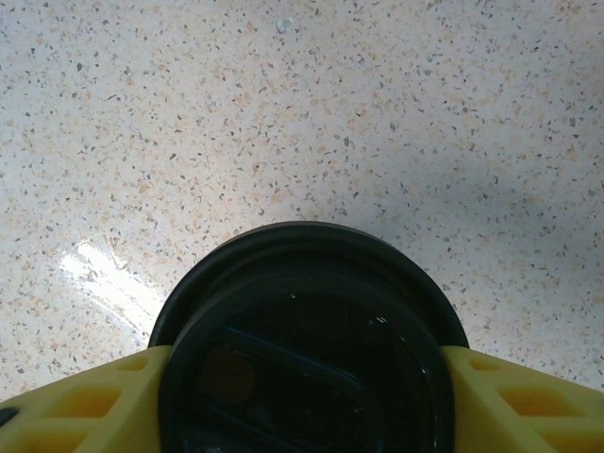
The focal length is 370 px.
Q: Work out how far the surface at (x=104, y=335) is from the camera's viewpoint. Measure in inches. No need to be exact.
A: Roughly 8 inches.
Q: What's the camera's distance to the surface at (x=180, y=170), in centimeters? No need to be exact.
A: Roughly 21 centimeters.
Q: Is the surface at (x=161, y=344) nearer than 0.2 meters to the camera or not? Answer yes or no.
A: Yes.
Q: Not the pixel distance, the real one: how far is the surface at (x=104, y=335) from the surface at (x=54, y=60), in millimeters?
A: Roughly 158 millimeters.
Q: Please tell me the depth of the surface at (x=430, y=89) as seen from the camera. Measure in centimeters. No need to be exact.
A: Roughly 20 centimeters.
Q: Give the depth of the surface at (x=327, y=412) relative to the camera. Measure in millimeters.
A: Roughly 84 millimeters.
